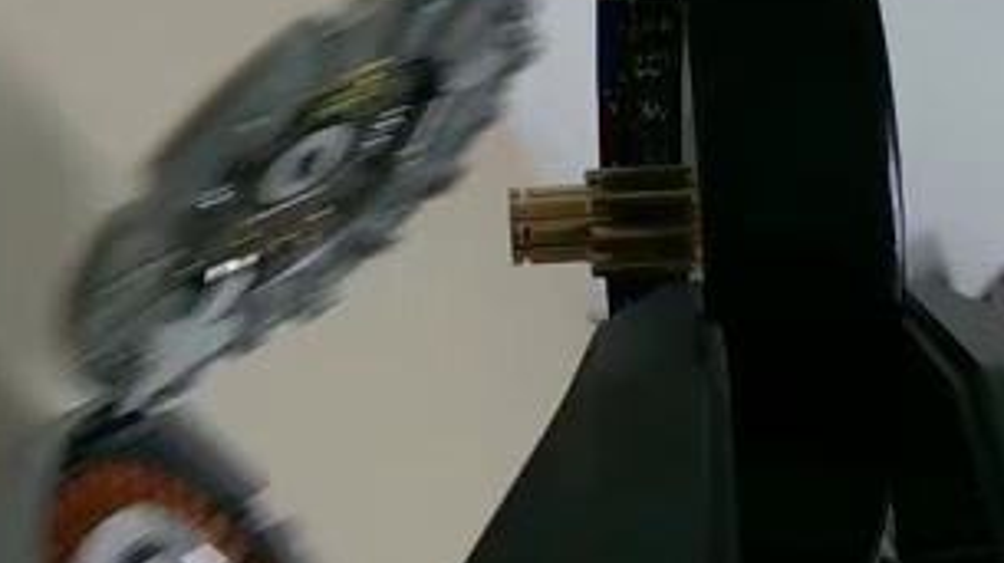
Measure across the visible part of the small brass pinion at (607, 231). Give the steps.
Actual size ~ 1.0 cm
Edge pixels: (607, 169), (607, 278)
Size in pixels = 278 - 169 = 109 px
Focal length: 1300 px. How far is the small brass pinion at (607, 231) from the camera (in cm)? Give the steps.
Distance from the camera = focal length * actual size / size in pixels = 1300 * 1.0 / 109 = 11.9 cm
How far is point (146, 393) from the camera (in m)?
0.205
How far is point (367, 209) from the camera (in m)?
0.231
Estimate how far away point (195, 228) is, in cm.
18.3
